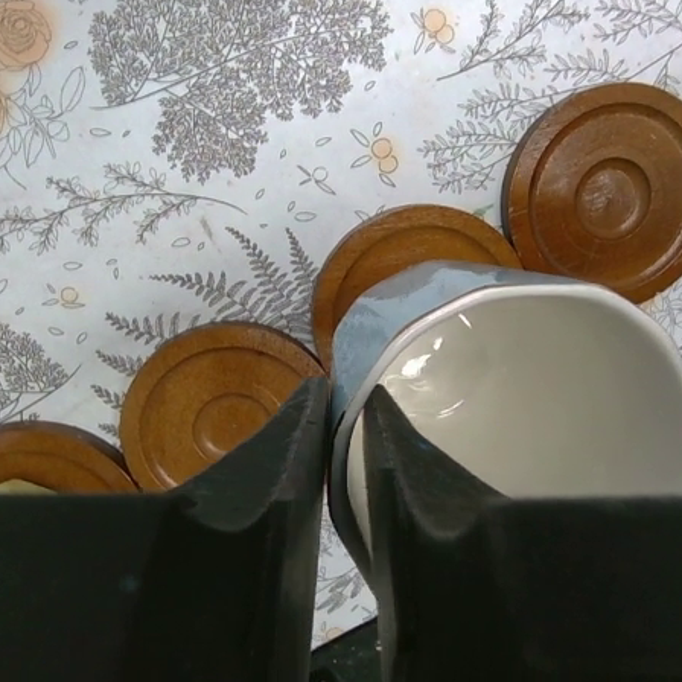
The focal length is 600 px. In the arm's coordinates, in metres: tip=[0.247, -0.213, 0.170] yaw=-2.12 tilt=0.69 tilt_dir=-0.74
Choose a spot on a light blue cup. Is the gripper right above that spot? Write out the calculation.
Light blue cup: at (395, 335)
Going straight down, the gripper lands at: (344, 394)
Offset right in the picture ≈ 0.006 m
Offset up in the picture ≈ 0.020 m
Picture right, in the arm's axes = (cos(yaw), sin(yaw)) = (cos(-2.12), sin(-2.12)) = (-0.522, -0.853)
Picture up, in the arm's axes = (-sin(yaw), cos(yaw)) = (0.853, -0.522)
Move = offset right × picture right + offset up × picture up = 0.006 × (-0.522, -0.853) + 0.020 × (0.853, -0.522) = (0.014, -0.016) m
New position = tip + move = (0.247, -0.213) + (0.014, -0.016) = (0.261, -0.229) m
Length of the move = √(0.014² + (-0.016)²) = 0.021 m
Lined up (within 0.02 m)? 0.021 ≥ 0.02, so no
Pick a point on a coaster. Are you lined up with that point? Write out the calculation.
Coaster: at (611, 180)
Going straight down, the gripper lands at: (344, 394)
Offset right in the picture ≈ 0.152 m
Offset up in the picture ≈ 0.059 m
Picture right, in the arm's axes = (cos(yaw), sin(yaw)) = (cos(-2.12), sin(-2.12)) = (-0.522, -0.853)
Picture up, in the arm's axes = (-sin(yaw), cos(yaw)) = (0.853, -0.522)
Move = offset right × picture right + offset up × picture up = 0.152 × (-0.522, -0.853) + 0.059 × (0.853, -0.522) = (-0.029, -0.160) m
New position = tip + move = (0.247, -0.213) + (-0.029, -0.160) = (0.218, -0.373) m
Length of the move = √((-0.029)² + (-0.160)²) = 0.163 m
Lined up (within 0.02 m)? 0.163 ≥ 0.02, so no
